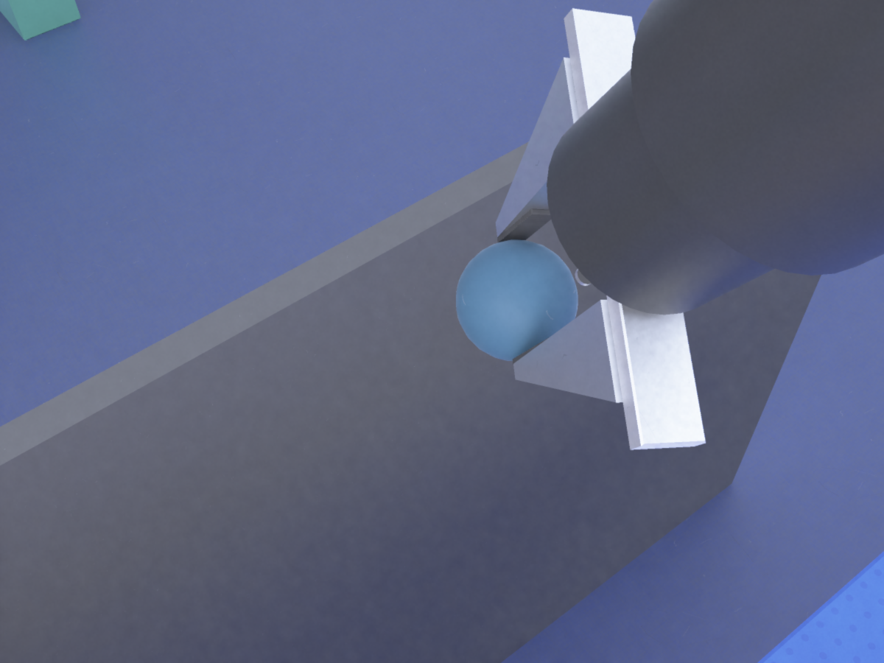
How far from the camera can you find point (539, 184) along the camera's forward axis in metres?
0.294

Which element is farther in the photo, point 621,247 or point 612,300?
point 612,300

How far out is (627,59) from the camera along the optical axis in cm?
27.6

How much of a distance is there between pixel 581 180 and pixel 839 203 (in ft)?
0.228

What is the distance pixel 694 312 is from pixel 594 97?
2.026 feet

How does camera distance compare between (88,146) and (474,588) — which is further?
(88,146)

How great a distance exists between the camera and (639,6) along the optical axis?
2013mm

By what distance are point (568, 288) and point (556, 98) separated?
0.063 meters

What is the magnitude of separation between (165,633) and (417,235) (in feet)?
1.031

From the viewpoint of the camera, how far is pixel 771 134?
6.74 inches

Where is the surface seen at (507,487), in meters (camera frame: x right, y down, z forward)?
(0.055, 0.132, 0.848)

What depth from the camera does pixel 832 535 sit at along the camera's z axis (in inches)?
50.80

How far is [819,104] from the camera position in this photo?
161 mm

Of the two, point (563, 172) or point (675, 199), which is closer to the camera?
point (675, 199)

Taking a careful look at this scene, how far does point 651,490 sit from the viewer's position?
1123 mm

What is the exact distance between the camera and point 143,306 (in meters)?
1.547

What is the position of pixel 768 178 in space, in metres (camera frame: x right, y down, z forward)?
(0.058, -0.027, 0.178)

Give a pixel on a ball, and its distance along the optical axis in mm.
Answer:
(515, 297), 308 mm
